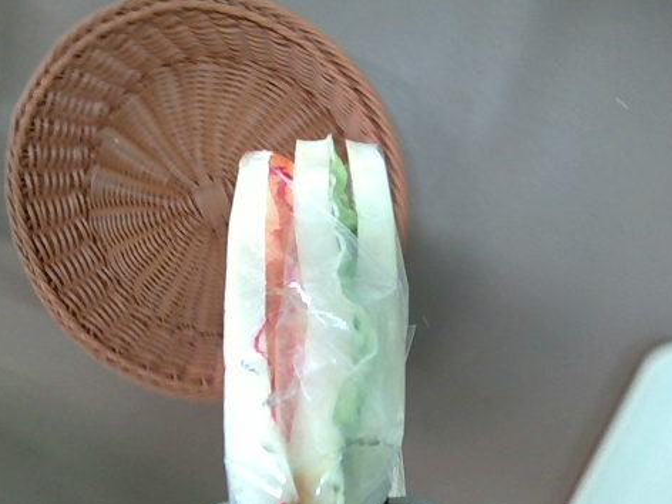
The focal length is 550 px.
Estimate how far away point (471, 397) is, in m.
0.460
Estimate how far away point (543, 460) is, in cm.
46.5
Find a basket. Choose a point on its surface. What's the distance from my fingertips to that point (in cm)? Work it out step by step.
Where the fingertips would meet: at (322, 447), depth ≈ 16.3 cm
Basket: at (138, 116), depth ≈ 42.8 cm
Ahead = object depth - fingertip depth = 42.8 - 16.3 = 26.5 cm
Right of the fingertips ≈ -16.2 cm
Down from the fingertips ≈ -17.2 cm
Total distance = √(ahead² + right² + down²) = √(26.5² + (-16.2)² + (-17.2)²) = 35.5 cm
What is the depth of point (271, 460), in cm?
10.3
